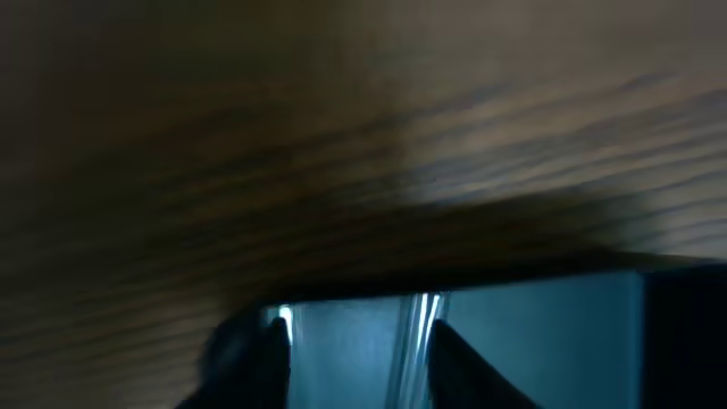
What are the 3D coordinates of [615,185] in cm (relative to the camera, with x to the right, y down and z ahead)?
(11.3, -0.9, 15.9)

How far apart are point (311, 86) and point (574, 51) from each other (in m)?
0.111

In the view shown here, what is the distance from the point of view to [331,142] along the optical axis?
149 millimetres

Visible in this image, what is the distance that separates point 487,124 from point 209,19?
11.9 centimetres

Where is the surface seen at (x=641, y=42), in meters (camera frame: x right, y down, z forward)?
(0.122, -0.070, 0.156)

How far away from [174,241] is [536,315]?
0.157 meters

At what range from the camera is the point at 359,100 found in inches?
5.85

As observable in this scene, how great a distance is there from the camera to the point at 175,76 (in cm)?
14.3

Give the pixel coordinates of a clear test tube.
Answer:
[416,341]

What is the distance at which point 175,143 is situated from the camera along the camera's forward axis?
0.477ft

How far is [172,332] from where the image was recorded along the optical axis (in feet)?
0.500

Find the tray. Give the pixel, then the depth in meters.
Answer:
(533, 330), 0.162 meters

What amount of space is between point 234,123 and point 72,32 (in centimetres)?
6.9

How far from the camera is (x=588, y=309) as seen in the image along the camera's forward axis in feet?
0.533

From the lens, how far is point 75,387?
0.500 feet

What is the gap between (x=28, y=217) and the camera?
144 mm
